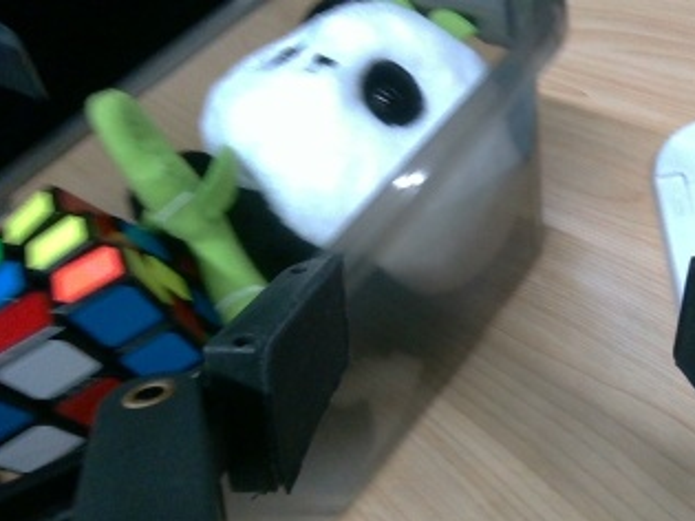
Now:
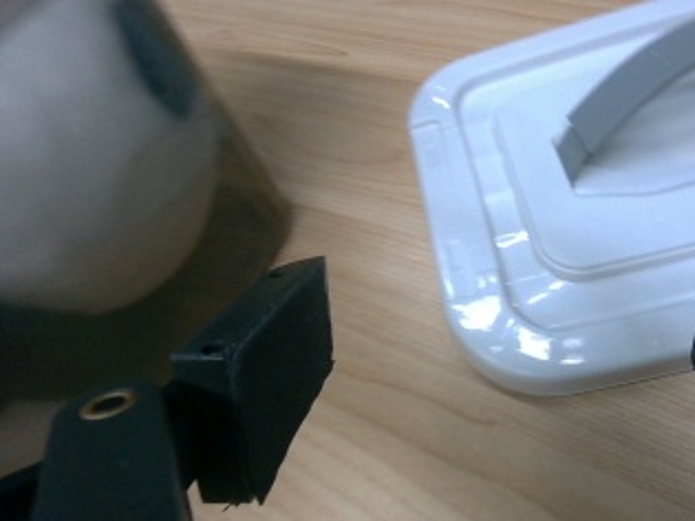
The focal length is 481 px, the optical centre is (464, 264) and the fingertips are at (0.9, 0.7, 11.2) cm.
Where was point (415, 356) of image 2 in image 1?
[655, 376]
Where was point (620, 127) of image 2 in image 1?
out of view
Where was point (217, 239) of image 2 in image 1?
[507, 250]
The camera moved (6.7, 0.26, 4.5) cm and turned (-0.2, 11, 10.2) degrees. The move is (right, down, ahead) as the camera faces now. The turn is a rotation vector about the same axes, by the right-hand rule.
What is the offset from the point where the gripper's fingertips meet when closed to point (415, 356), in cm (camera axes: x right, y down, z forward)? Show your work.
In image 1: (655, 376)
Lens distortion: small
Corrected for the turn = (655, 376) rotated by (0.2, -11, -10.2) degrees = (570, 342)
Parallax in x = 570 - 415 = 155 px
Pixels from centre = 570 - 464 = 106 px
Depth = (focal length * move right - pixels from centre * move ahead) / parallax = (481 * 6.7 - 106 * 4.5) / 155 = (3222.7 - 477) / 155 = 2745.7 / 155 = 17.7 cm
Right of the camera = (x - centre x) * depth / focal length = (415 - 464) * 17.7 / 481 = -1.8 cm
Down from the camera = (y - centre y) * depth / focal length = (356 - 264) * 17.7 / 481 = 3.4 cm
Offset = (right, down, depth) - fingertips = (-1.8, 3.4, 17.7) - (0.9, 0.7, 11.2) = (-2.7, 2.7, 6.5) cm
Between the fingers? no
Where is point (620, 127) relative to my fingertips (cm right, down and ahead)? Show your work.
In image 1: out of view, so can't triangulate
Depth ~ 19.9 cm
Right of the camera = (x - centre x) * depth / focal length = (620 - 464) * 19.9 / 481 = 6.5 cm
Down from the camera = (y - centre y) * depth / focal length = (127 - 264) * 19.9 / 481 = -5.7 cm
Offset = (right, down, depth) - fingertips = (6.5, -5.7, 19.9) - (0.9, 0.7, 11.2) = (5.6, -6.4, 8.7) cm
Between the fingers? no
